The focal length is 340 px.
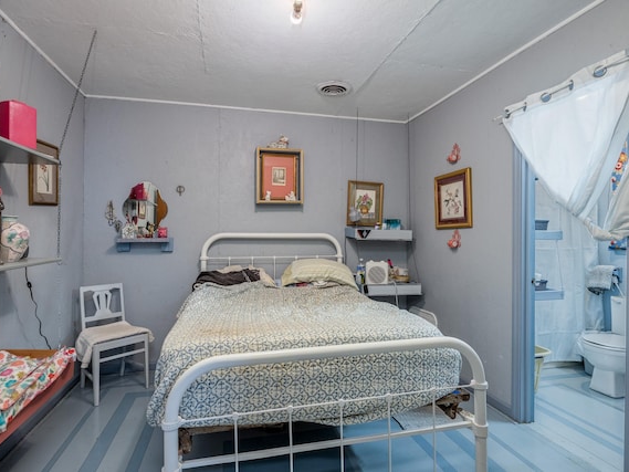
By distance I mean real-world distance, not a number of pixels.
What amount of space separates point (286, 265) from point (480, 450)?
2397 millimetres

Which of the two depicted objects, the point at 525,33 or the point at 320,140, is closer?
the point at 525,33

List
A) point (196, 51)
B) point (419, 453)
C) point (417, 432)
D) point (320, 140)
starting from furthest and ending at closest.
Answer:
point (320, 140) → point (196, 51) → point (419, 453) → point (417, 432)

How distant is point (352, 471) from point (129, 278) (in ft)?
8.43

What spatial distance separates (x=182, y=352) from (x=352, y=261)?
2485 mm

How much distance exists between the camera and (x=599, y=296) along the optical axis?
337cm

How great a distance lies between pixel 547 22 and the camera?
205cm

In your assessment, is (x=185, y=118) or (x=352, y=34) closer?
(x=352, y=34)

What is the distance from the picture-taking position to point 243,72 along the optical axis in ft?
8.94

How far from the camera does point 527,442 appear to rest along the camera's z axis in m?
2.14

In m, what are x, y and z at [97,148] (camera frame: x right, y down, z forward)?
(-2.02, -0.81, 3.21)

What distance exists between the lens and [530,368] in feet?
7.71

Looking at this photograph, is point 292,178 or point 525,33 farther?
point 292,178

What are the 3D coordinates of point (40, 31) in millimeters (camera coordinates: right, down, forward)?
(-1764, -1316, 2223)

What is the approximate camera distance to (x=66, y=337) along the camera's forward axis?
2932mm

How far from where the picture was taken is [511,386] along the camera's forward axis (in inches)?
96.3

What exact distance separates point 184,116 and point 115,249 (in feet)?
4.70

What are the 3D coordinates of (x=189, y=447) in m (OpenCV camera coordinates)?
(-0.51, 0.86, 1.40)

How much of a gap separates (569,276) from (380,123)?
8.33 feet

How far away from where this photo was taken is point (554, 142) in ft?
6.83

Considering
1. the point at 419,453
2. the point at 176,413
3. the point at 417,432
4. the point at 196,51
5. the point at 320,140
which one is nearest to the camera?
the point at 176,413

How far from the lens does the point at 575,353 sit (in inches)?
134

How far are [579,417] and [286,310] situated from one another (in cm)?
229
